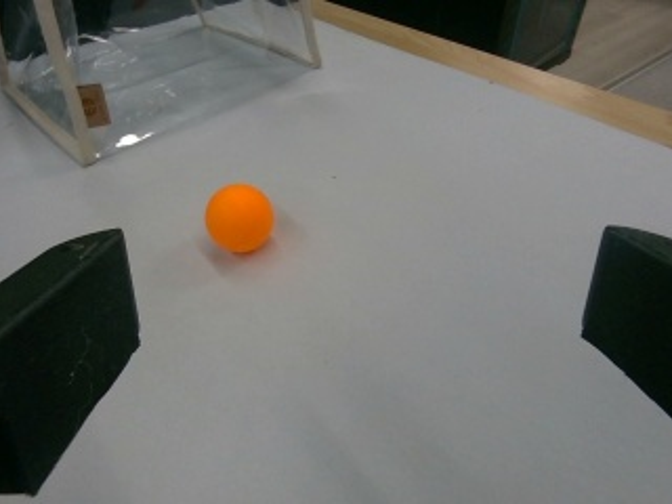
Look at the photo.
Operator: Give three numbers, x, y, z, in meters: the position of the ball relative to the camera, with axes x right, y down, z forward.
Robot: [-0.048, -0.018, 0.256]
